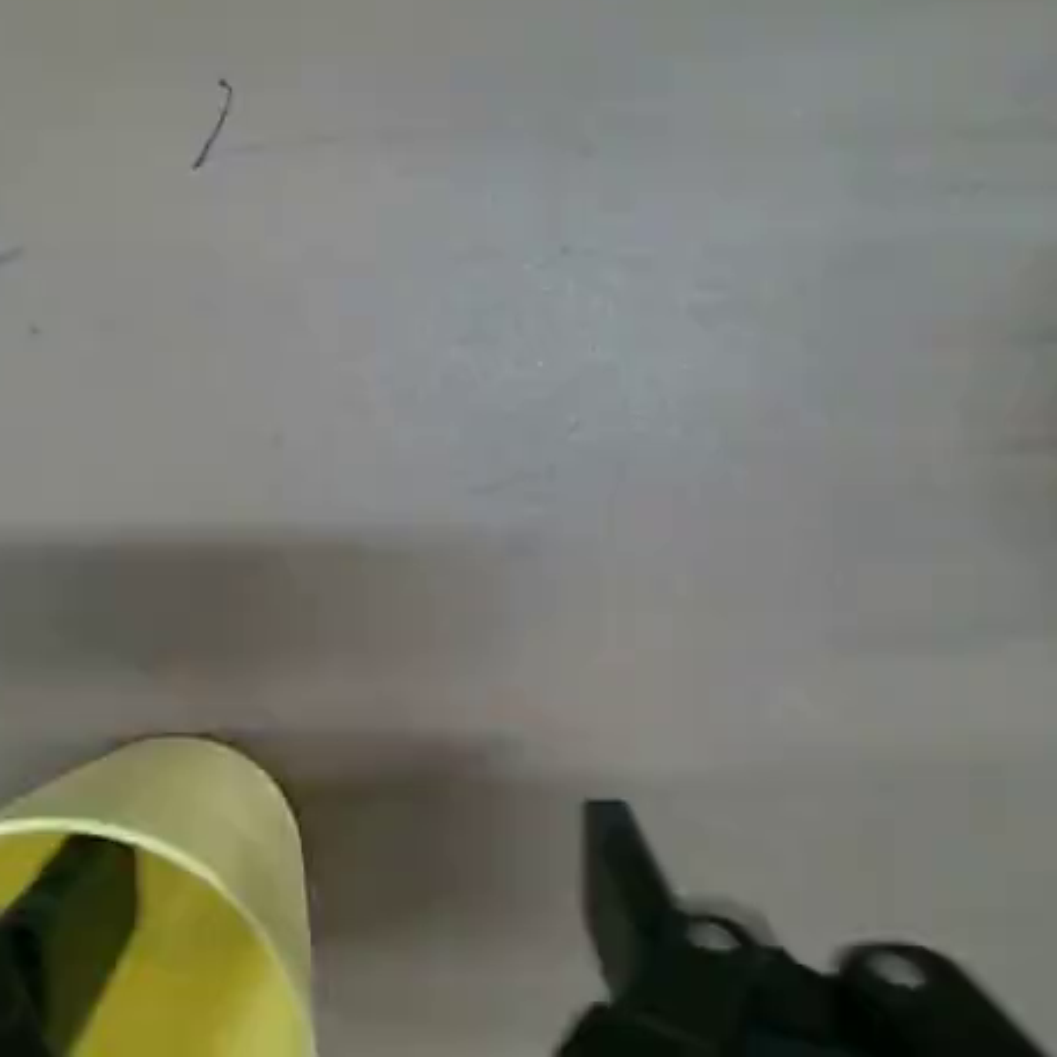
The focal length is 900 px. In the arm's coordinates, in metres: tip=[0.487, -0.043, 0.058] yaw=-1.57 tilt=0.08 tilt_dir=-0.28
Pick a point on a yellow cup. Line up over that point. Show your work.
Yellow cup: pixel (209, 981)
Spot straight below the gripper: (374, 728)
Error right in the picture: about -0.033 m
Error up in the picture: about -0.042 m
Picture right, in the arm's axes = (cos(yaw), sin(yaw)) = (cos(-1.57), sin(-1.57)) = (0.001, -1.000)
Picture up, in the arm's axes = (-sin(yaw), cos(yaw)) = (1.000, 0.001)
Move = error right * picture right + error up * picture up = -0.033 * (0.001, -1.000) + (-0.042) * (1.000, 0.001) = (-0.042, 0.033) m
Goal = tip + move = (0.487, -0.043) + (-0.042, 0.033) = (0.445, -0.010) m
Length of the move = sqrt((-0.042)^2 + 0.033^2) = 0.053 m
Lined up to begin with (within 0.02 m)? 0.053 >= 0.02, so no
